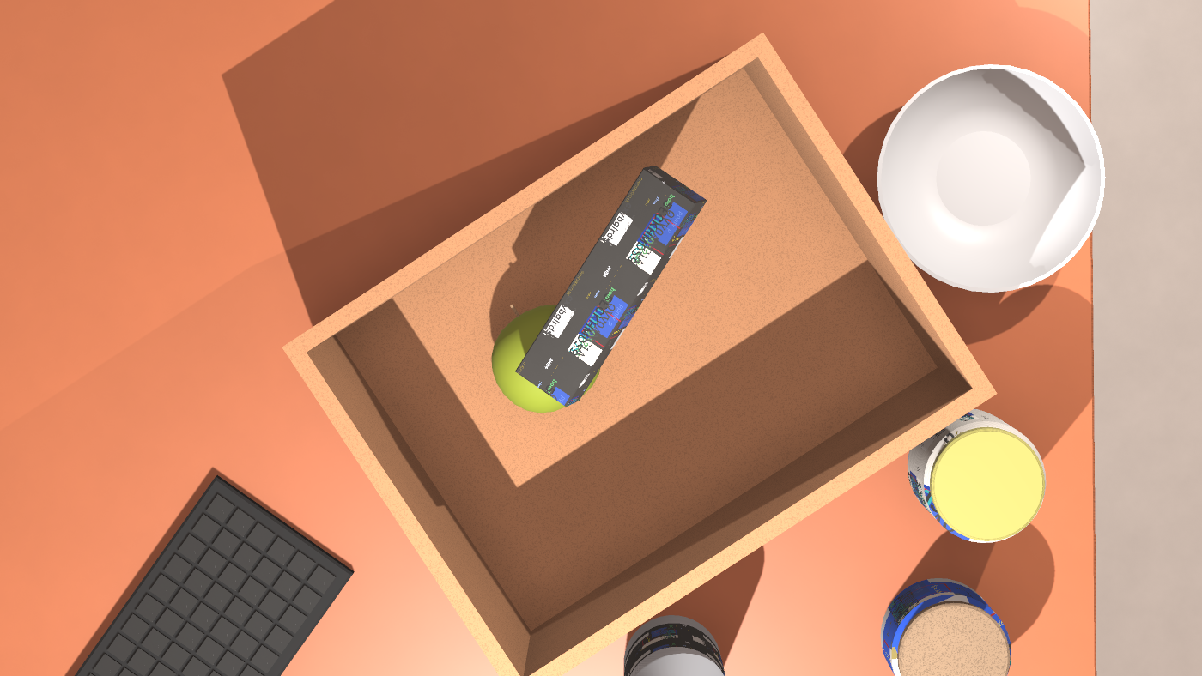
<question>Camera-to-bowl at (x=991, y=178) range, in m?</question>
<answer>2.24</answer>
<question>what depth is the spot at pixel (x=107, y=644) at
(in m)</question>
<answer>2.25</answer>
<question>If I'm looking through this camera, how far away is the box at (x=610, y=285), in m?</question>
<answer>2.10</answer>
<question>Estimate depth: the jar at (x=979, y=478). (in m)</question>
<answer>2.11</answer>
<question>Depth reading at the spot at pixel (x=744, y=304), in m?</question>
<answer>2.24</answer>
